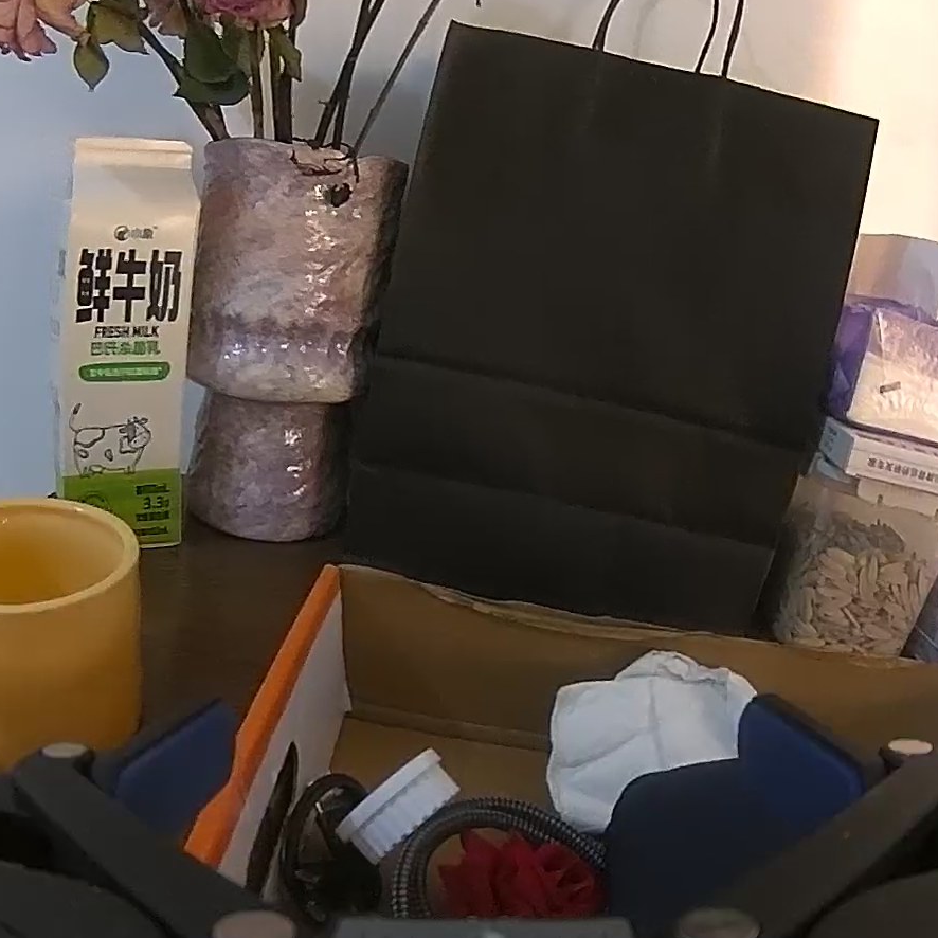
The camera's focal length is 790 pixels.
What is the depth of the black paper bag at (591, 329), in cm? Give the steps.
True size ≈ 25.6 cm
Edges: (386, 282), (825, 384)
Size in the image = √((825 - 386)² + (384 - 282)²) = 451 px
Distance = focal length · true size / size in the image = 790 · 25.6 / 451 = 44.8 cm
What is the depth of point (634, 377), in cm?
43.6
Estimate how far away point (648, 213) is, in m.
0.408
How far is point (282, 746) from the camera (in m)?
0.225
